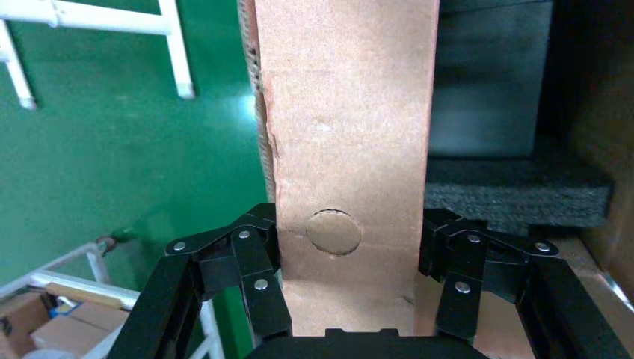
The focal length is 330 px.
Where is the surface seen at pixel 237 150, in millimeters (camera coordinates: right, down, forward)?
(-300, -122, 1214)

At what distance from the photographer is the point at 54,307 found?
50.78 inches

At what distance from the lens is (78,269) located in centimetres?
172.6

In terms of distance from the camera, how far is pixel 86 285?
1.258 metres

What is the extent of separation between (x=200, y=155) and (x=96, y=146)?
1.894ft

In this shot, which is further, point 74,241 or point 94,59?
point 74,241

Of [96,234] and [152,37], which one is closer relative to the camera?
[152,37]

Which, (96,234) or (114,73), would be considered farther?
(96,234)

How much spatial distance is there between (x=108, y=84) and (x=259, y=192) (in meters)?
0.751

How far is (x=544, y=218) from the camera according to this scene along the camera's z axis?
0.330 metres

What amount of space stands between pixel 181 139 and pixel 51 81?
68.5 centimetres

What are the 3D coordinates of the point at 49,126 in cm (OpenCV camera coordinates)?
(-126.5, -26.8, 152.0)

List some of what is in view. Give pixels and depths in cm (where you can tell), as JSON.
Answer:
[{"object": "foam", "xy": [516, 194], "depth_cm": 33.3}, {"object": "small box", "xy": [344, 112]}]

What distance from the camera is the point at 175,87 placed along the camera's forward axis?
1.190 m

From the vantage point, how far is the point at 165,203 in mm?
1470

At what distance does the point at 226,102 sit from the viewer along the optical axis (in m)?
1.143

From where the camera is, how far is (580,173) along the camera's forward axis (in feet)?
1.098

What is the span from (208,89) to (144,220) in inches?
31.76
